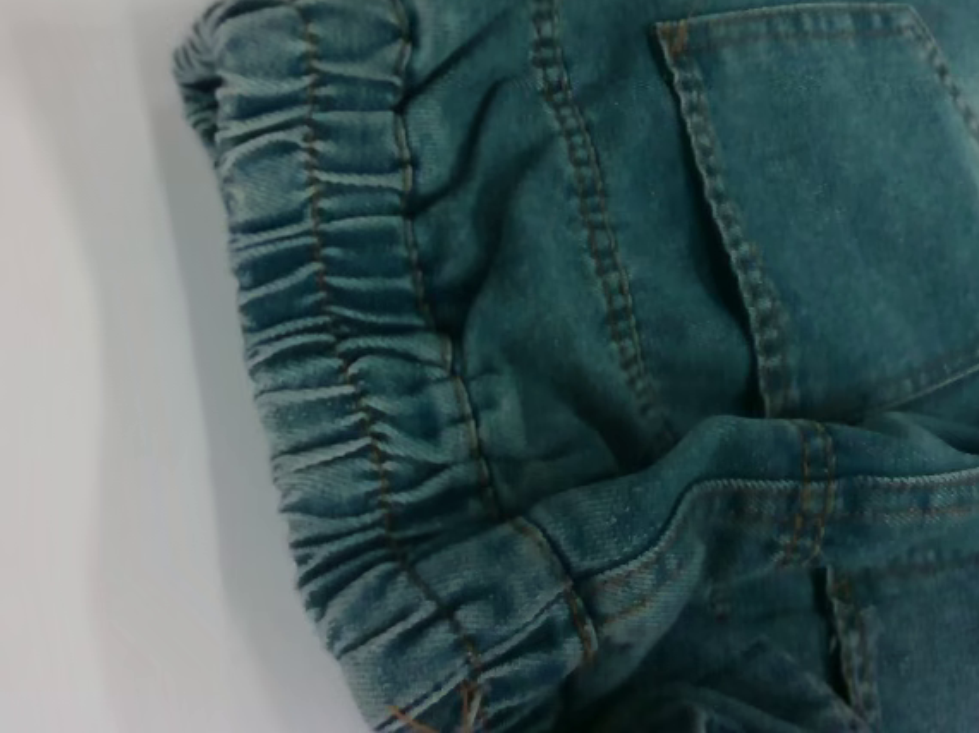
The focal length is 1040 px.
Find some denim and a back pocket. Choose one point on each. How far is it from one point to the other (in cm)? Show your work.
Denim: at (665, 270), depth ≈ 25.9 cm
Back pocket: at (856, 182), depth ≈ 30.1 cm
Offset in the image plane ≈ 6.5 cm
Depth offset = 30.1 − 25.9 = 4.2 cm
Straight-line distance = √(offset in the image plane² + depth offset²) = √(6.5² + 4.2²) = 7.7 cm
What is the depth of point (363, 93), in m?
0.214
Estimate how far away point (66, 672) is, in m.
0.183
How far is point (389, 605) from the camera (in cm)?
19.9
